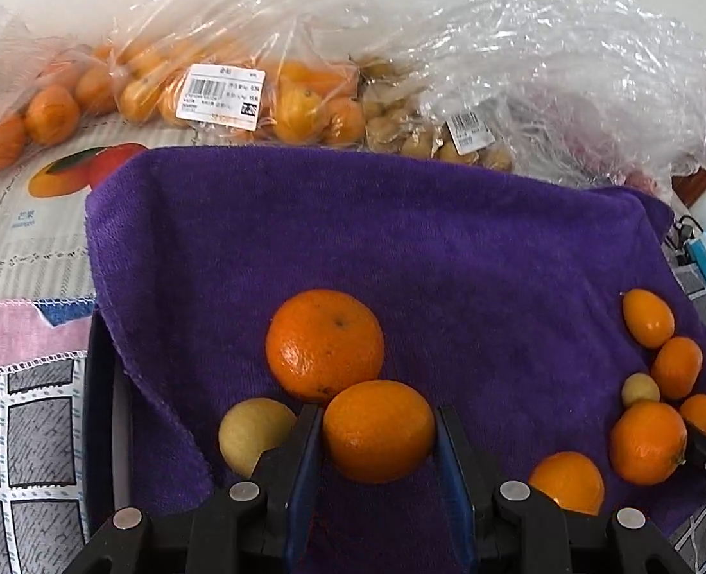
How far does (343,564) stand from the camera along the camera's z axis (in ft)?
0.361

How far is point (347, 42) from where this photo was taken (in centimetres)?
22.4

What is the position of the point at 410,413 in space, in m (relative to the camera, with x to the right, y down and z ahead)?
(0.015, 0.034, 0.101)

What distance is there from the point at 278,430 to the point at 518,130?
0.231 metres

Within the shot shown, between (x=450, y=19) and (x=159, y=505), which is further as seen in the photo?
(x=450, y=19)

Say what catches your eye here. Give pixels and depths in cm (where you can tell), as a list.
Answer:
- clear plastic bags (384, 31)
- purple towel (448, 255): 20.1 cm

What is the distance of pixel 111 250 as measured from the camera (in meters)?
0.121

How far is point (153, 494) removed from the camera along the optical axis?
0.104 meters

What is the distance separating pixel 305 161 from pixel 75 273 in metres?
0.120

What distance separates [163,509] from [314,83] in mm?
225

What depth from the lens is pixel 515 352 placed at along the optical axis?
17.6 centimetres

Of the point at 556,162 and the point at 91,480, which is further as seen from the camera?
the point at 556,162

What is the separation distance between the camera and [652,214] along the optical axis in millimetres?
243

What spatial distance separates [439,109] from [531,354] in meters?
0.149

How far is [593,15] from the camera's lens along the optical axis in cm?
16.3

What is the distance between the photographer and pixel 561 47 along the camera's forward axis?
7.47 inches

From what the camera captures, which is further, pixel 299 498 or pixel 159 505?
pixel 159 505

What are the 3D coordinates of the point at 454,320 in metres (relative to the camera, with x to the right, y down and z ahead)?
(0.047, 0.015, 0.179)
